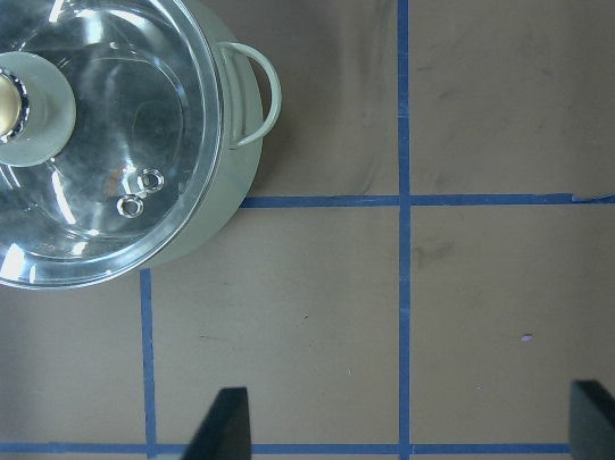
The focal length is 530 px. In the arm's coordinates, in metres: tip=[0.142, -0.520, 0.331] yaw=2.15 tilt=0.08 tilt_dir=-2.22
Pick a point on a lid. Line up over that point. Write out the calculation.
Lid: pixel (91, 99)
Spot straight below the gripper: (390, 258)
Error right in the image: about -0.231 m
Error up in the image: about 0.136 m
Image right, in the arm's axes = (cos(yaw), sin(yaw)) = (cos(2.15), sin(2.15)) = (-0.547, 0.837)
Image up, in the arm's axes = (-sin(yaw), cos(yaw)) = (-0.837, -0.547)
Move = error right * image right + error up * image up = -0.231 * (-0.547, 0.837) + 0.136 * (-0.837, -0.547) = (0.013, -0.268) m
Target = tip + move = (0.142, -0.520) + (0.013, -0.268) = (0.155, -0.788) m
Distance to move = sqrt(0.013^2 + (-0.268)^2) = 0.268 m
Lined up before moving (within 0.02 m)? 0.268 >= 0.02, so no
